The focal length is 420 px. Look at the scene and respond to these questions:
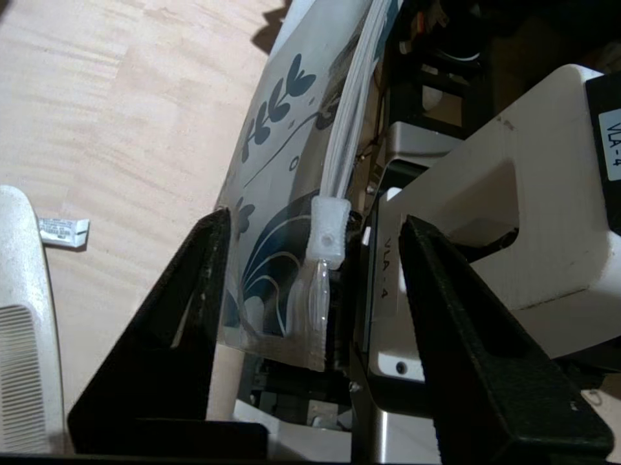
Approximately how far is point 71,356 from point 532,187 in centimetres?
28.0

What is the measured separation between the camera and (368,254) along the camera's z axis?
17.78 inches

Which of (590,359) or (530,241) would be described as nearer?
(530,241)

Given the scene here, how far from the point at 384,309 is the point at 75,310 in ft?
0.890

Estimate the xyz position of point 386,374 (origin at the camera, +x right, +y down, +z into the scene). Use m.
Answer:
(0.069, 0.131, 0.390)

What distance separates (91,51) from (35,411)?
229 millimetres

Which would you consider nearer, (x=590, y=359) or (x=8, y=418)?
(x=8, y=418)

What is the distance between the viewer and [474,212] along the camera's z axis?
14.07 inches

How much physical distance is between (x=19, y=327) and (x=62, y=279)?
33mm

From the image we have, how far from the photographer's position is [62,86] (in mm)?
264

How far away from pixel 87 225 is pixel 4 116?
8.7 cm

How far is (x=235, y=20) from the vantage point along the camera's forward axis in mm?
339

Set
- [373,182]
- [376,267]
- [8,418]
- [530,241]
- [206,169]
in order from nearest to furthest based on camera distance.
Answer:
[8,418] → [530,241] → [206,169] → [376,267] → [373,182]

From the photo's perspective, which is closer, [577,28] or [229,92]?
[229,92]

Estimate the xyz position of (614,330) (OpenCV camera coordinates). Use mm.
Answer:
(180, 58, 261)

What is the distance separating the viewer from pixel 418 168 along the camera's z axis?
483 mm

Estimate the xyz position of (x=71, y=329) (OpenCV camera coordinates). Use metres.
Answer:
(-0.131, 0.053, 0.220)

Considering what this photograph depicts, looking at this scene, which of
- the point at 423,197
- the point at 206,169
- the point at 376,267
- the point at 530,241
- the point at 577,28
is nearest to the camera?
the point at 530,241

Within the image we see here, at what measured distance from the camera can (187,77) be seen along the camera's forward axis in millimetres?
303

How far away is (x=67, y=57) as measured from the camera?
0.272 m

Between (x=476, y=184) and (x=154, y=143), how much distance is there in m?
0.231

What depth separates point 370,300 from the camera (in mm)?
431

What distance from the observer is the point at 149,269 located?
24.8 centimetres
